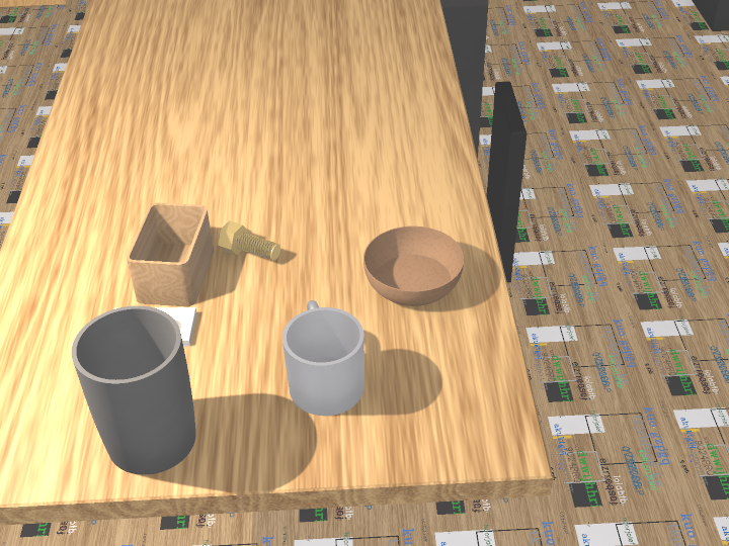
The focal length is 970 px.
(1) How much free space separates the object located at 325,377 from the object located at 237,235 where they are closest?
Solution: 11.9 cm
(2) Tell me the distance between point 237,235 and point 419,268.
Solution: 20.5 cm
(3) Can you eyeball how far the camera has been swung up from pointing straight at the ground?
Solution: 48 deg
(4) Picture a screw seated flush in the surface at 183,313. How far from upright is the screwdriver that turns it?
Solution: 0 deg
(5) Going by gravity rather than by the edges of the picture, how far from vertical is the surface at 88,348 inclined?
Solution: 0 deg
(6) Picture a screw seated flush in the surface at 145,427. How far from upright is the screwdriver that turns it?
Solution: 88 deg
